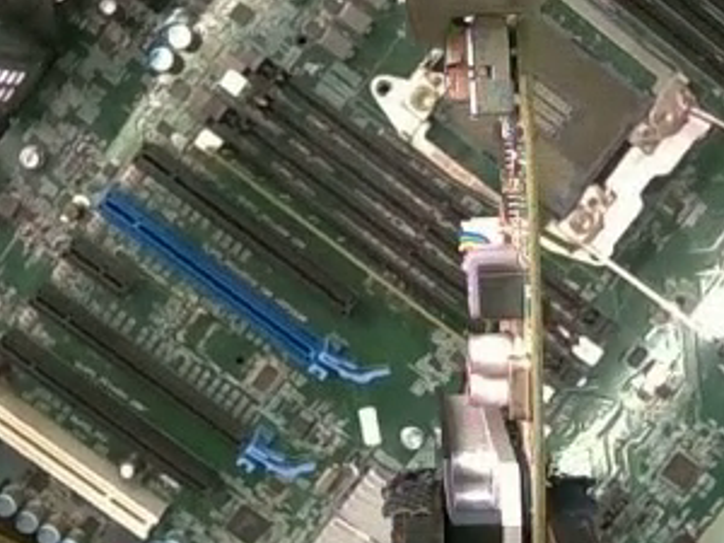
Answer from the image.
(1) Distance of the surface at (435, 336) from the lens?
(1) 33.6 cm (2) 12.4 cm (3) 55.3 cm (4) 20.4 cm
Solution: 1
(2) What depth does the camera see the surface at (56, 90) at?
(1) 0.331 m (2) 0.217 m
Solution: 1
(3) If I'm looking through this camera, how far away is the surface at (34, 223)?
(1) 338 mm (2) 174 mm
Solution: 1
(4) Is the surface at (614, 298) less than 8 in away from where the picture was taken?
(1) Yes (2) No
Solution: 2
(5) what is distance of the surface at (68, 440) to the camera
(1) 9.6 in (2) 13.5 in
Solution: 2
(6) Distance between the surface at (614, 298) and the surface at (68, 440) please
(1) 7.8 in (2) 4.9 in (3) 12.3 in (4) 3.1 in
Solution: 1
